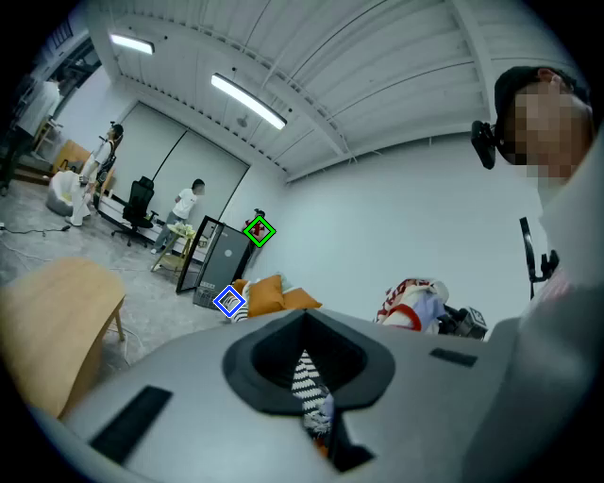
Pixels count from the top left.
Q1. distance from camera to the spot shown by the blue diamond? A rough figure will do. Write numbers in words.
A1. One hundred twenty-two centimetres.

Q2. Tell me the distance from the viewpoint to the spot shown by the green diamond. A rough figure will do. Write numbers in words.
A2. Two hundred seventy centimetres.

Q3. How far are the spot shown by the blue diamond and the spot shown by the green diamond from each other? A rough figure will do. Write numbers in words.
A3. One hundred sixty-seven centimetres.

